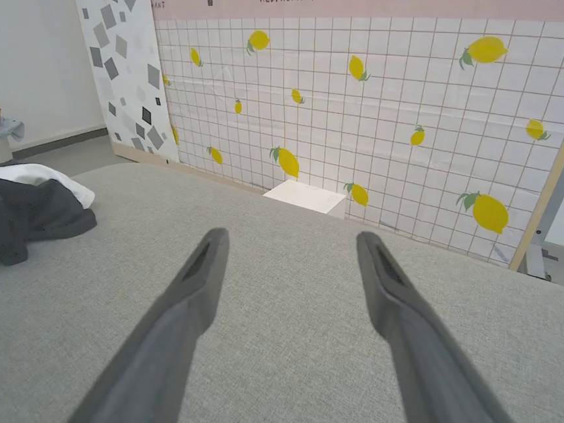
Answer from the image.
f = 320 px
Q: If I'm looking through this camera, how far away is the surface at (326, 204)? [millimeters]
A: 910
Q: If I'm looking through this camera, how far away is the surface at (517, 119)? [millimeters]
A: 644
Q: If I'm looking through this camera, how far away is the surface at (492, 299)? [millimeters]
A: 305
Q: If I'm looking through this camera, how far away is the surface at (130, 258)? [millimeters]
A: 362
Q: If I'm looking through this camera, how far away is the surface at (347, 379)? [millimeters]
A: 233
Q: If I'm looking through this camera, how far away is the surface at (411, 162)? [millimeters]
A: 805
